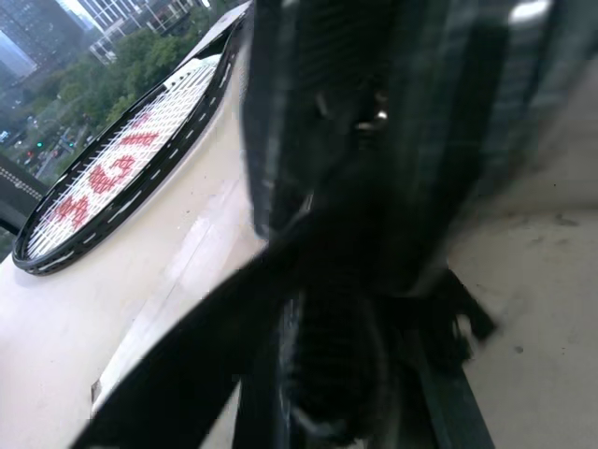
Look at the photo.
From the camera's viewpoint, the farther of the spot at (516, 376) and the spot at (86, 397) is the spot at (86, 397).
The spot at (187, 277) sits 9.4 inches from the camera.
The estimated distance from the spot at (576, 245) to the spot at (187, 277) is 8.0 inches.
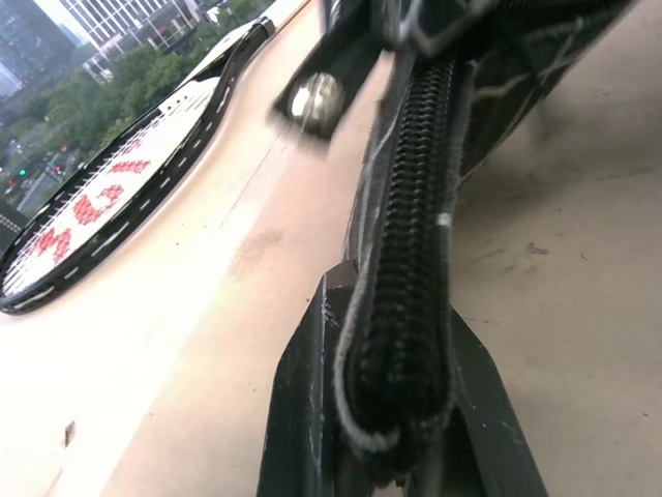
From the camera's viewpoint, the farther of the spot at (176, 172) and the spot at (235, 67) is the spot at (235, 67).
The spot at (251, 247) sits 9.6 inches from the camera.
The estimated distance from the spot at (592, 259) to the spot at (235, 67) is 18.8 inches.
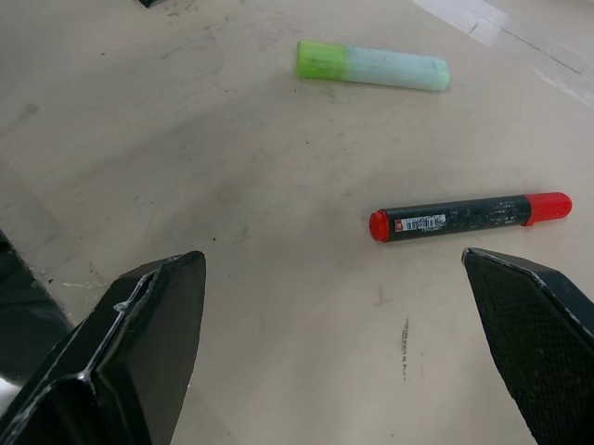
From the camera's viewpoint, the farther of the spot at (421, 90) and the spot at (191, 281) is the spot at (421, 90).
The spot at (358, 222) sits 7.3 inches from the camera.
The estimated distance from the spot at (127, 117) to the spot at (421, 90) is 6.9 inches.
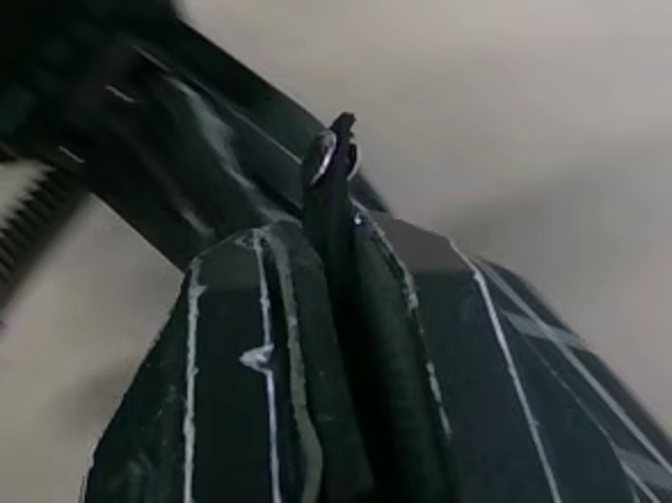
From the camera's viewpoint, the farther of the spot at (158, 204) and the spot at (188, 323) is the spot at (158, 204).
The spot at (314, 382) sits 2.6 inches from the camera.
The estimated distance from the spot at (314, 382) to the spot at (158, 204) is 3.3 inches.
